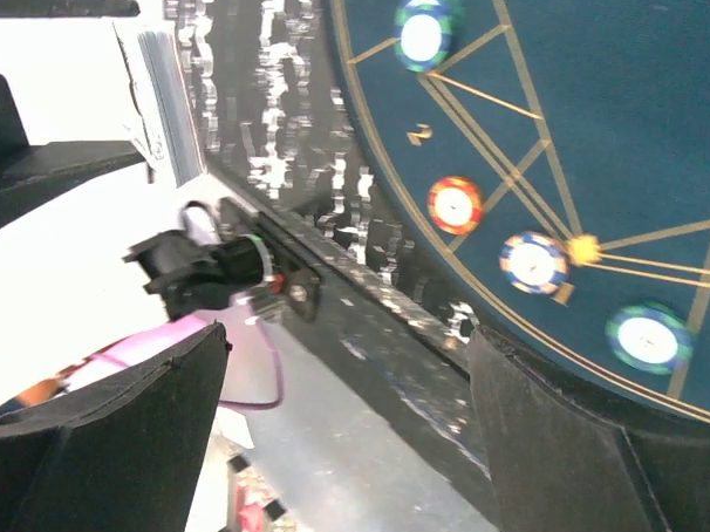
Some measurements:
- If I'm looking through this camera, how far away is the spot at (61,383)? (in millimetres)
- I'd estimate 406 mm.
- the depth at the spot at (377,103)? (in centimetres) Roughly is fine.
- Roughly 36 cm from the viewpoint.
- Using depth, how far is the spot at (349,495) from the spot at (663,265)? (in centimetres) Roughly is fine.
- The distance is about 48 cm.
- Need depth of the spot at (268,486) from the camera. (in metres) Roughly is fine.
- Its depth is about 0.78 m.
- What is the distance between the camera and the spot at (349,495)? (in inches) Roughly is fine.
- Estimated at 23 in.
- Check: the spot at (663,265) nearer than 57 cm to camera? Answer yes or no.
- yes
